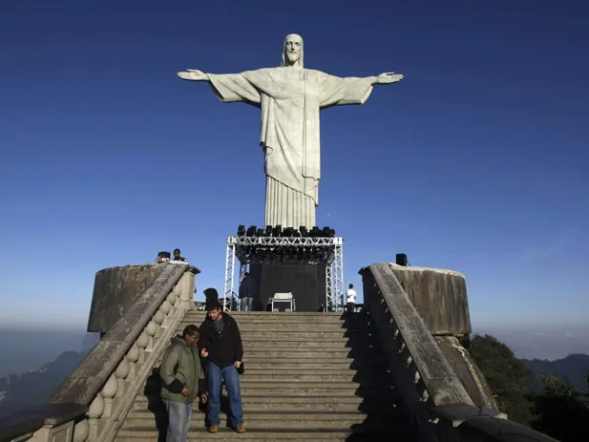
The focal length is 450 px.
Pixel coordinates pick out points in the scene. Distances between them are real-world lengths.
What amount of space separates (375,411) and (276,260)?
371 inches

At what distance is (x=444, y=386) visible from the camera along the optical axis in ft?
17.3

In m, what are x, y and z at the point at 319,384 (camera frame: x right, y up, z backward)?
(0.38, -2.51, -6.95)

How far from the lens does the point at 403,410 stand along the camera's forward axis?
20.3 feet

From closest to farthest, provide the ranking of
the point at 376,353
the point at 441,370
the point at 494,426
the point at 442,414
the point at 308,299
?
the point at 494,426 < the point at 442,414 < the point at 441,370 < the point at 376,353 < the point at 308,299

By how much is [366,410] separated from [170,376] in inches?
110

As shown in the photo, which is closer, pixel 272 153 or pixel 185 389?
pixel 185 389

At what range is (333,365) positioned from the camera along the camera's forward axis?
747 centimetres

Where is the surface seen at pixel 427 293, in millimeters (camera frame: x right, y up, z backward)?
(2889, -1577, -9801)

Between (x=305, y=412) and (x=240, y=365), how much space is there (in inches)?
50.2

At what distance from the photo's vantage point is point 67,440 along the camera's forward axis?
15.5ft

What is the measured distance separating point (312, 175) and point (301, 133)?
5.45ft

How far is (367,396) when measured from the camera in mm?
6615

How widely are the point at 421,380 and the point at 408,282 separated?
404 cm

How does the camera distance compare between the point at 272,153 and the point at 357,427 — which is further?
the point at 272,153

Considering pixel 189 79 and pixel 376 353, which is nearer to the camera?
pixel 376 353

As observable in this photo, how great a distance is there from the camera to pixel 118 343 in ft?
20.6

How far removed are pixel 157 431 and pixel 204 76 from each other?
46.7 ft

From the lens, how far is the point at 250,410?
6.39 m

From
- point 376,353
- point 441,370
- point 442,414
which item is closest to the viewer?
point 442,414

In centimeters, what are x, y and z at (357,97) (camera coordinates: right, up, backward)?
(245, 479, -1757)

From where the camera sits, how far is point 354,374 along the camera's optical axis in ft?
23.6

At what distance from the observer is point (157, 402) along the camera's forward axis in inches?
253
